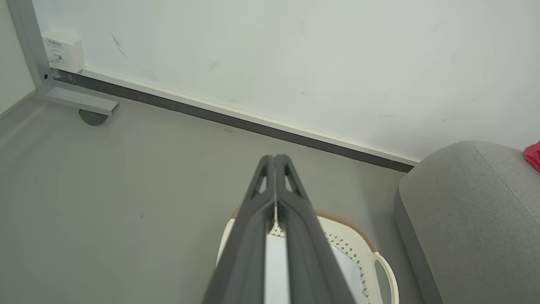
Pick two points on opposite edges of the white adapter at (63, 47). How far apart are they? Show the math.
True span ≈ 10.6 cm
Endpoints: (60, 31), (68, 71)
Apparent span = √((68 - 60)² + (71 - 31)²) = 41 px
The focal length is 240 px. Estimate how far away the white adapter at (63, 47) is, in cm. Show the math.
Depth = focal length · true span / apparent span = 240 · 10.6 / 41 = 62.0 cm
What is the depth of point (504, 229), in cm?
40.5
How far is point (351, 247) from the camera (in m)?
0.49
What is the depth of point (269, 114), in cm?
78.7
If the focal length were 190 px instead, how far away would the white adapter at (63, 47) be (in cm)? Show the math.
Depth = focal length · true span / apparent span = 190 · 10.6 / 41 = 49.1 cm
